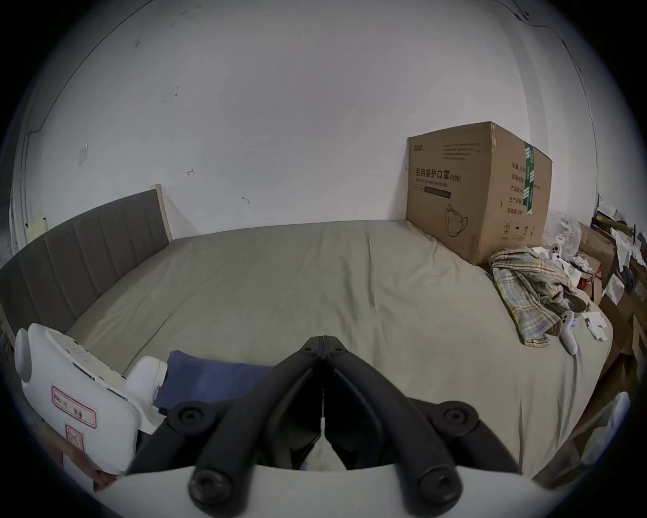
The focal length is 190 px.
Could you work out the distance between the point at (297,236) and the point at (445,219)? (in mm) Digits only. 649
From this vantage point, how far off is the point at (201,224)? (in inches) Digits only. 39.4
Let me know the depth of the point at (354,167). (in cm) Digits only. 94.6
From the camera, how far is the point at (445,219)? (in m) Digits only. 0.691
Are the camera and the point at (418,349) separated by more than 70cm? no
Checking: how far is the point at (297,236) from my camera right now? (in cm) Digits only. 83.6
